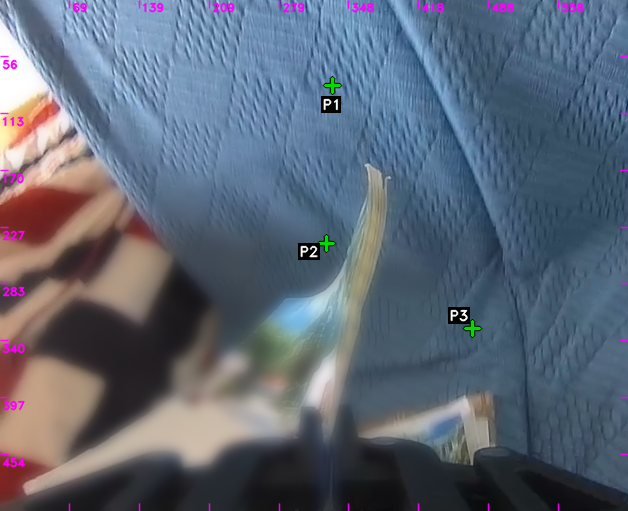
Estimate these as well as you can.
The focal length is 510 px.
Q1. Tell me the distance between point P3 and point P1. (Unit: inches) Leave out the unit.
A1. 9.6

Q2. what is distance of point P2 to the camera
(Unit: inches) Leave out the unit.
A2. 17.6

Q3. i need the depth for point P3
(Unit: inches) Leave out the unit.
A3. 17.6

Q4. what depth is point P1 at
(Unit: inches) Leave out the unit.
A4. 14.4

